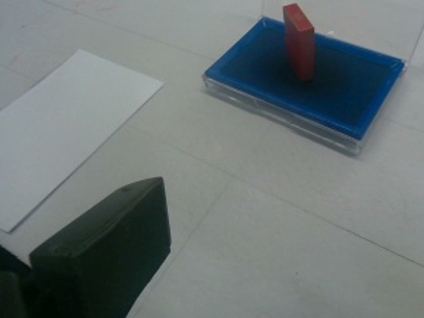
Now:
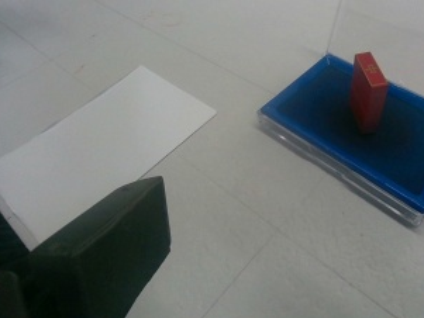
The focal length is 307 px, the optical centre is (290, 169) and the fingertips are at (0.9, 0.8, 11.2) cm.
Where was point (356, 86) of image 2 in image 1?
[289, 37]
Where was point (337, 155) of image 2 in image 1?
[282, 103]
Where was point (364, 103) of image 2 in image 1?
[297, 51]
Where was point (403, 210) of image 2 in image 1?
[345, 142]
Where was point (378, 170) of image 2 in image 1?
[319, 111]
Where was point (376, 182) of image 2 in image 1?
[319, 121]
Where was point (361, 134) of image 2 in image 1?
[300, 82]
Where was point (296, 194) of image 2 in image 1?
[248, 144]
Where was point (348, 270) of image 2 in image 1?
[302, 200]
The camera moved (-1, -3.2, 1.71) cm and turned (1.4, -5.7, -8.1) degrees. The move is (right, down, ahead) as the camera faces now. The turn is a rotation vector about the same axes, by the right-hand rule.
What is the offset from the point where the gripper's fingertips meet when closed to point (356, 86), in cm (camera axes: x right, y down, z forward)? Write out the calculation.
Same point in image 1: (289, 37)
Lens distortion: small
With the camera's turn undone = (289, 37) rotated by (-1.4, 5.7, 8.1) degrees = (337, 48)
Disparity in y = 48 - 86 = -38 px
Pixels from centre = 48 - 169 = -121 px
Depth = (focal length * move down - pixels from centre * move ahead) / disparity = (307 * (-3.2) - (-121) * 1.71) / (-38) = (-982.4 - (-206.91)) / (-38) = -775.49 / (-38) = 20.4 cm
Right of the camera = (x - centre x) * depth / focal length = (356 - 290) * 20.4 / 307 = 4.4 cm
Down from the camera = (y - centre y) * depth / focal length = (86 - 169) * 20.4 / 307 = -5.5 cm
Offset = (right, down, depth) - fingertips = (4.4, -5.5, 20.4) - (0.9, 0.8, 11.2) = (3.5, -6.3, 9.2) cm
Between the fingers? no
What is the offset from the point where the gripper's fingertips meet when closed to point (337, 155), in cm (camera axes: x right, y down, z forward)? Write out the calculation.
Same point in image 1: (282, 103)
Lens distortion: small
With the camera's turn undone = (282, 103) rotated by (-1.4, 5.7, 8.1) degrees = (321, 112)
Disparity in y = 112 - 155 = -43 px
Pixels from centre = 112 - 169 = -57 px
Depth = (focal length * move down - pixels from centre * move ahead) / disparity = (307 * (-3.2) - (-57) * 1.71) / (-43) = (-982.4 - (-97.47)) / (-43) = -884.93 / (-43) = 20.6 cm
Right of the camera = (x - centre x) * depth / focal length = (337 - 290) * 20.6 / 307 = 3.2 cm
Down from the camera = (y - centre y) * depth / focal length = (155 - 169) * 20.6 / 307 = -0.9 cm
Offset = (right, down, depth) - fingertips = (3.2, -0.9, 20.6) - (0.9, 0.8, 11.2) = (2.3, -1.7, 9.4) cm
Between the fingers? no
